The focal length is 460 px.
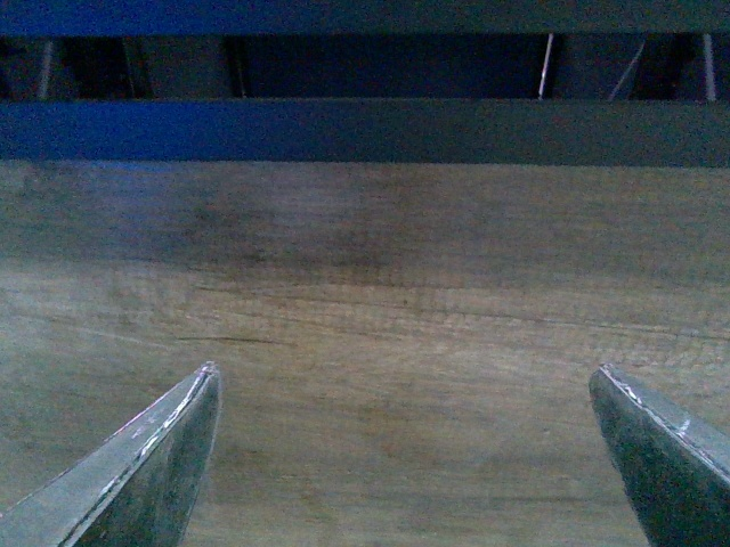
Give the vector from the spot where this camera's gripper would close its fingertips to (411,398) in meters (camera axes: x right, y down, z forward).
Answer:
(0.021, 0.052, 0.181)

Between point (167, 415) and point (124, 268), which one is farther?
point (124, 268)

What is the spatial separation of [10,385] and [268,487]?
187mm

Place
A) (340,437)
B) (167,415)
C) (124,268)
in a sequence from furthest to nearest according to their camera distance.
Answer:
(340,437), (124,268), (167,415)

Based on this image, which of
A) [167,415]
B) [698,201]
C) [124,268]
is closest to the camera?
[167,415]

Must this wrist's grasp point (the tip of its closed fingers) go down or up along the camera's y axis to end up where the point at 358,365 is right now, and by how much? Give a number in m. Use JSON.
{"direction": "down", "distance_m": 0.029}

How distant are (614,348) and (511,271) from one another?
0.080 m

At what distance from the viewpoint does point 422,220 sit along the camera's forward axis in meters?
0.230

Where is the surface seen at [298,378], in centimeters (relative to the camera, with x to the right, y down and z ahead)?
(-4.1, 6.2, 28.1)

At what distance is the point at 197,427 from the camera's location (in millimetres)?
88

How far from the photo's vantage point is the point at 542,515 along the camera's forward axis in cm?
32.4

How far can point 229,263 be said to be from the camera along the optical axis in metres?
0.248

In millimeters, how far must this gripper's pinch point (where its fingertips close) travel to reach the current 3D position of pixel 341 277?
150

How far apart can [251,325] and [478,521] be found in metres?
0.225

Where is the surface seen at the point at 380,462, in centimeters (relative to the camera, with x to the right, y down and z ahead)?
(1.1, 12.6, 31.1)

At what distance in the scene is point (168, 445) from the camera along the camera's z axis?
7.8 cm

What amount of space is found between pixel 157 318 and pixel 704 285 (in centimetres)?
30.3

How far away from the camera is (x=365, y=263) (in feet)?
0.795

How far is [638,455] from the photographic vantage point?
3.36 inches

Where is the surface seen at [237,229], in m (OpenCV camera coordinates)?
(-0.067, -0.026, 0.239)

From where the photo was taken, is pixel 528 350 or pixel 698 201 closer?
pixel 698 201

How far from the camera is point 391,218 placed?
230mm

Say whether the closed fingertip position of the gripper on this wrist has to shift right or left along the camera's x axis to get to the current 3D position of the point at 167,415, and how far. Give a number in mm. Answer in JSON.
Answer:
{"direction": "left", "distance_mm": 43}

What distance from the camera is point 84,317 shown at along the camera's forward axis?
271mm

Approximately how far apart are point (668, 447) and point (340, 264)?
0.182 m

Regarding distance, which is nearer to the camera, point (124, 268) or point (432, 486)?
point (124, 268)

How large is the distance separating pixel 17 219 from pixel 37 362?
0.100 meters
